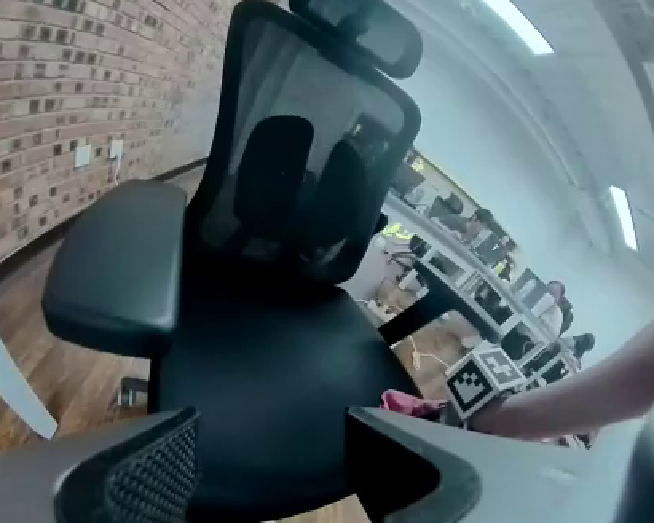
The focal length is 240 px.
**Question:** what depth is the point at (160, 444) at
Roughly is fine.
**Answer:** 2 inches

**Question:** Tell me the distance between the pink cloth at (409, 405) and the point at (249, 217). Roughly is fine.
**Answer:** 19 inches

**Question:** How far does the pink cloth at (409, 405) lie from the point of view of this shot? Roughly is fine.
**Answer:** 15 inches

